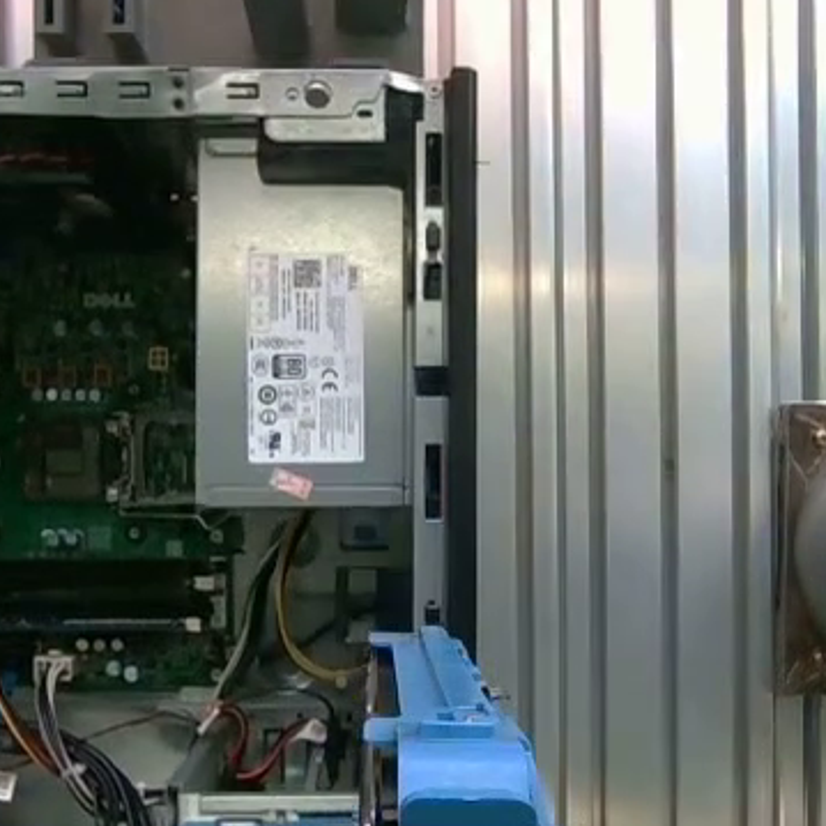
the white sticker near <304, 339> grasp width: 4 centimeters
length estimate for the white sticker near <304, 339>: 8 centimeters
